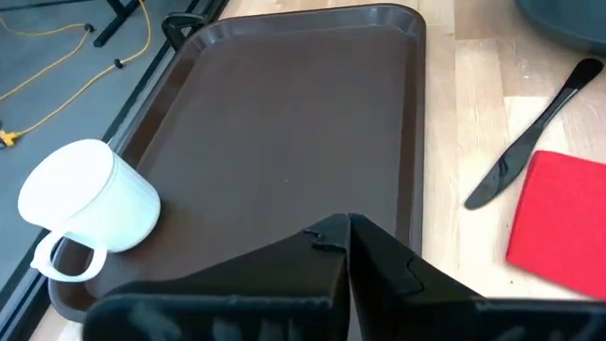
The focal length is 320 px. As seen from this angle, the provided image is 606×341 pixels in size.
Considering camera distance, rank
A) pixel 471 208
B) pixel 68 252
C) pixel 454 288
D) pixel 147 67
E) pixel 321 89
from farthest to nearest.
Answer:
pixel 147 67
pixel 321 89
pixel 68 252
pixel 471 208
pixel 454 288

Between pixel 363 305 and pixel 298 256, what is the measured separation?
0.089 feet

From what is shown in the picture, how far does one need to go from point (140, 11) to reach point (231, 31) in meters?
3.04

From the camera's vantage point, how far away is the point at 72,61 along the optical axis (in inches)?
107.01

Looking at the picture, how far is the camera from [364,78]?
40.7 centimetres

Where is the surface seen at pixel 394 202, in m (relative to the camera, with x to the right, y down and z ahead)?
(0.087, 0.031, 0.304)

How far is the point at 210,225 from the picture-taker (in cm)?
33.6

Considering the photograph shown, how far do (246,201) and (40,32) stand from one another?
159.59 inches

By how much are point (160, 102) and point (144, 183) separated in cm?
17.0

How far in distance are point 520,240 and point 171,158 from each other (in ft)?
1.24

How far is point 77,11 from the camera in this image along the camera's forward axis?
10.756ft

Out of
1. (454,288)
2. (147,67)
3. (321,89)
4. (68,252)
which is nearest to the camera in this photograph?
(454,288)

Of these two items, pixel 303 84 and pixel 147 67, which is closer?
pixel 303 84

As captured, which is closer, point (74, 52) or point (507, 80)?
point (507, 80)

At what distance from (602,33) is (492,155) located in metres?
0.21

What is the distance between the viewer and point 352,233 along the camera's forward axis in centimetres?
9.1

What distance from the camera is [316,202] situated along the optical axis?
32.3 centimetres

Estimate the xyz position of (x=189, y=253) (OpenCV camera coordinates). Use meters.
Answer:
(-0.114, 0.083, 0.323)

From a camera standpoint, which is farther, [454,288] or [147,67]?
[147,67]

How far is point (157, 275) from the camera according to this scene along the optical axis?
0.32m

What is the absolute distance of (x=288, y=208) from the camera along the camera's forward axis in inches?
12.85

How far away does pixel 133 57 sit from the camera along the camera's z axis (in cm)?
251.8

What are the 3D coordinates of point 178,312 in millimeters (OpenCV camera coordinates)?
(-14, 16, 36)
